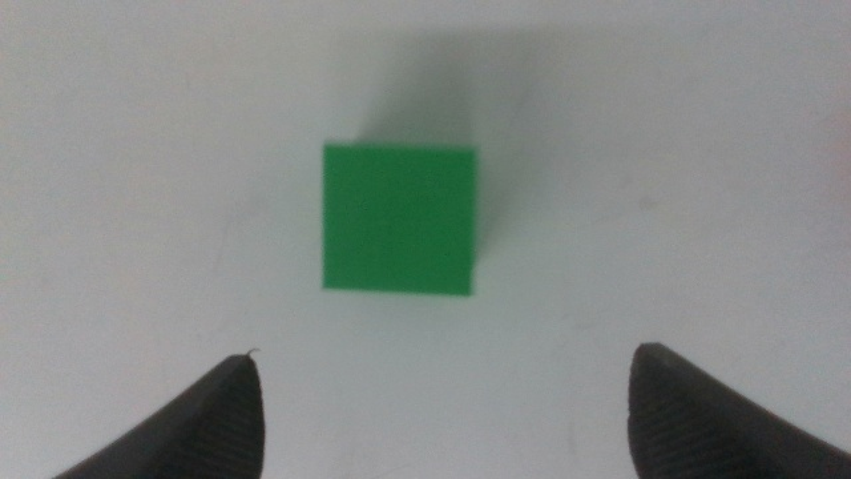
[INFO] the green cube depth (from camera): 19 cm
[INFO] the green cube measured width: 5 cm
